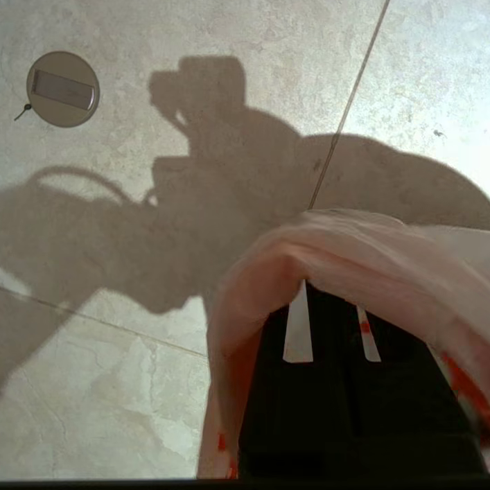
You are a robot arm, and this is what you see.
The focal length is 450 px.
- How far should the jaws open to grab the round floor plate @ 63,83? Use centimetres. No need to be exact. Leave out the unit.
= 6
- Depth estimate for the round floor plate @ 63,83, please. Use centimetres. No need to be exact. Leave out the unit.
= 37
